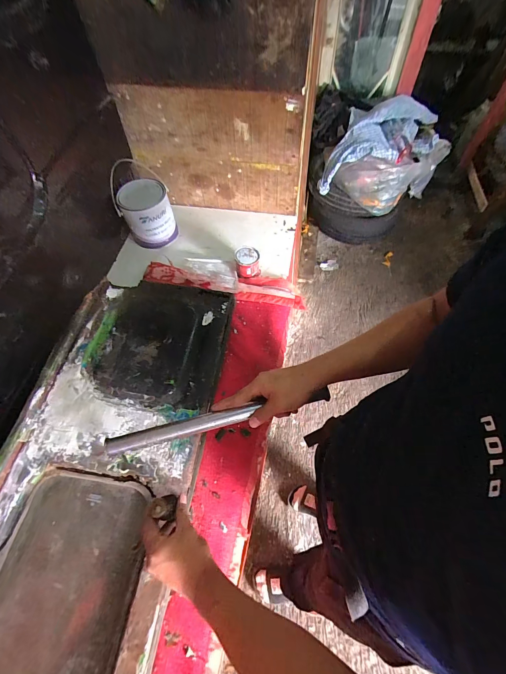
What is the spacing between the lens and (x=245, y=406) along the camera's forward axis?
17.70 inches

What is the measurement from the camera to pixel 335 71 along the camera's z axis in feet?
6.65

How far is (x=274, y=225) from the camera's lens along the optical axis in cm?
101.4

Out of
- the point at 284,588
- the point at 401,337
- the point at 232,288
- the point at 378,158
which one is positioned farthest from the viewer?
the point at 378,158

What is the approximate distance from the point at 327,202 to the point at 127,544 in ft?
5.67

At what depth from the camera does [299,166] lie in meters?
0.90

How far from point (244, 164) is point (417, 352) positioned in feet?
2.53

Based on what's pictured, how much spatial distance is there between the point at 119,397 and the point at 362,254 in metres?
1.69

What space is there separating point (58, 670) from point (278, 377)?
57.9cm

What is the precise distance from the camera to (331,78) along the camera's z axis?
1.94 metres

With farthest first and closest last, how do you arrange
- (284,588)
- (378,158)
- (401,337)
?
(378,158), (284,588), (401,337)

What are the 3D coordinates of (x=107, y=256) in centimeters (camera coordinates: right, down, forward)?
(-50.2, -27.9, 103.0)

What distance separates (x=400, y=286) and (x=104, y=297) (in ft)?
5.22

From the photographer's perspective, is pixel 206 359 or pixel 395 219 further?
pixel 395 219

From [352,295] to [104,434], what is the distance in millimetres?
1449

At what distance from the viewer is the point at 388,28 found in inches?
70.59

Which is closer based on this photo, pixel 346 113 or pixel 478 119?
pixel 346 113

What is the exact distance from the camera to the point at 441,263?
5.864ft

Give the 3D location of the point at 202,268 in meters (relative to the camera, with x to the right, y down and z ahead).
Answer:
(-0.150, -0.202, 0.879)

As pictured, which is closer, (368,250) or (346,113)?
(346,113)

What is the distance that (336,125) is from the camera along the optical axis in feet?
5.11

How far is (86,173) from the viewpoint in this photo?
2.961ft

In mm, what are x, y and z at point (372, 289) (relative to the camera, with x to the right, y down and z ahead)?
(684, -272, 1703)
